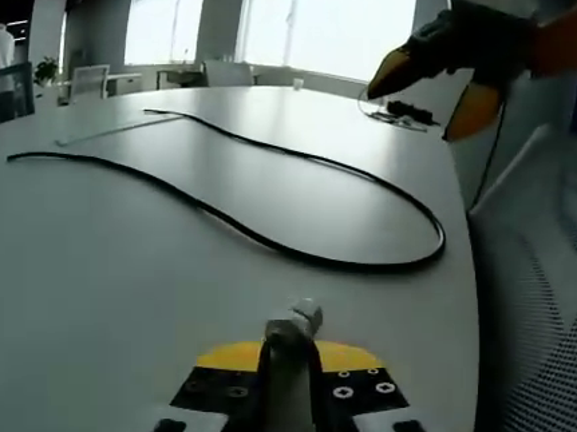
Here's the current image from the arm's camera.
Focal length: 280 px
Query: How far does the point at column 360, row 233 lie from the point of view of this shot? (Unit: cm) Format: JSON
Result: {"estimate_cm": 23.9}
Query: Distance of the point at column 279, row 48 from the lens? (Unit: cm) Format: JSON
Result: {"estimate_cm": 255.0}
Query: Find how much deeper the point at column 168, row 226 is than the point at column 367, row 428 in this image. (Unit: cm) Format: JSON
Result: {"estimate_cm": 15.6}
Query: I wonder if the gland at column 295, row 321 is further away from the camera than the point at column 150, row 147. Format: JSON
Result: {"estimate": false}
